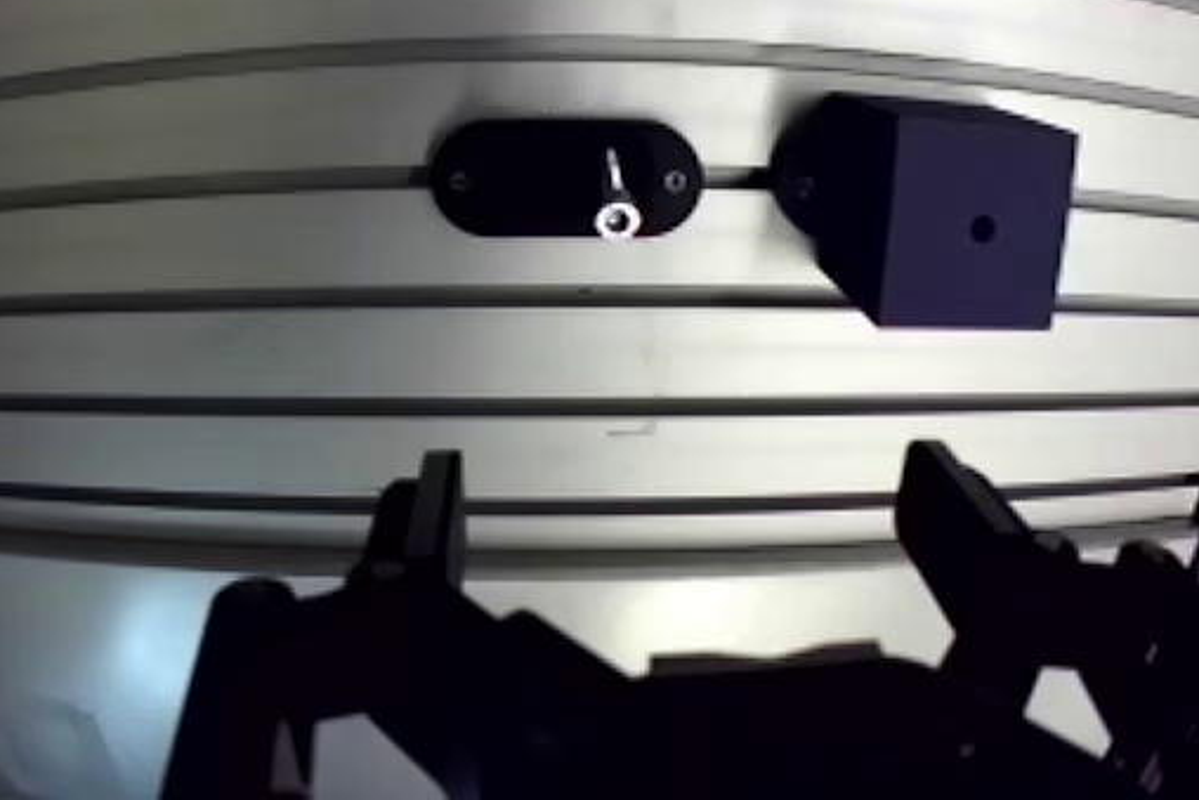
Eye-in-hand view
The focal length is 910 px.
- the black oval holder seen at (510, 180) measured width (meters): 0.046
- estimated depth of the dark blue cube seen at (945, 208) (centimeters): 28.2
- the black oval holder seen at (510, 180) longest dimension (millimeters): 107
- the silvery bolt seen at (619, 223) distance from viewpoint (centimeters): 30.8
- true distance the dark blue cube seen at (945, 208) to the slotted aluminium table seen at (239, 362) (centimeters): 29.0
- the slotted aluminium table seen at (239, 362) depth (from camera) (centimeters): 38.3
